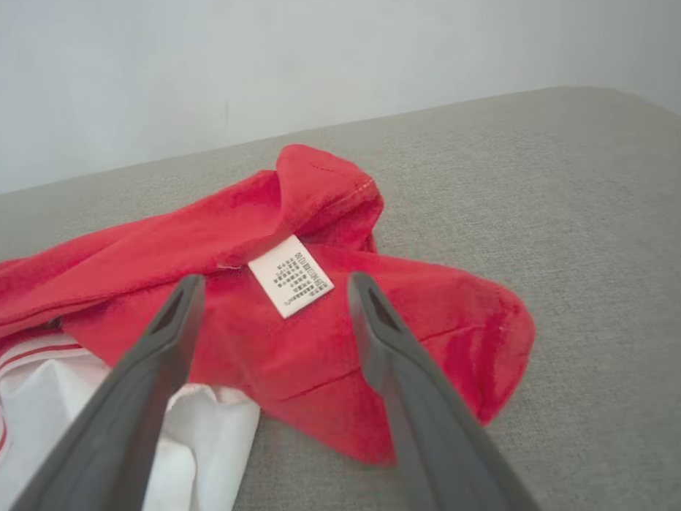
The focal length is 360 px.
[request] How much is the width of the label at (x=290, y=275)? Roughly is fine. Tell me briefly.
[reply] Measured across, the label at (x=290, y=275) comes to 3 cm.
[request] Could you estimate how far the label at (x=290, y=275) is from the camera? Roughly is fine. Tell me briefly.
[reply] From where the picture was taken, the label at (x=290, y=275) is about 17 cm away.
